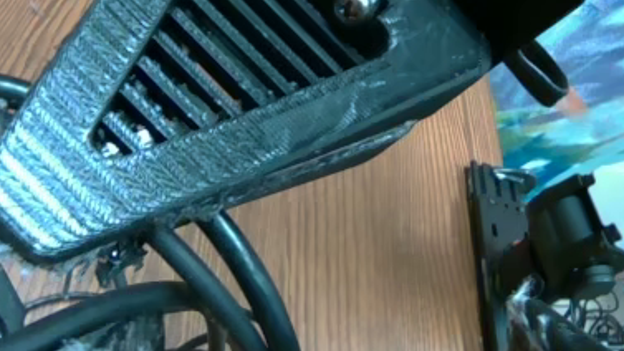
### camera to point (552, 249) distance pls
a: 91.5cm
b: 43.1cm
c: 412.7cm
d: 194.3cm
b

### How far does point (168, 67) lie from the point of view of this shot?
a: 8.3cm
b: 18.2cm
a

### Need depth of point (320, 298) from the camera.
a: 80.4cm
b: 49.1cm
b

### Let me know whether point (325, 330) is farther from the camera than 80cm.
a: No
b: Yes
a

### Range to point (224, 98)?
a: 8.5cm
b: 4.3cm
a

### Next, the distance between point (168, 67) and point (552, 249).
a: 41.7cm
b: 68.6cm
a

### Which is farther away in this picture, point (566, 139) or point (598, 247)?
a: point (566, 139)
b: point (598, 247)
a

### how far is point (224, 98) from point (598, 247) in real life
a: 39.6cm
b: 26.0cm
a

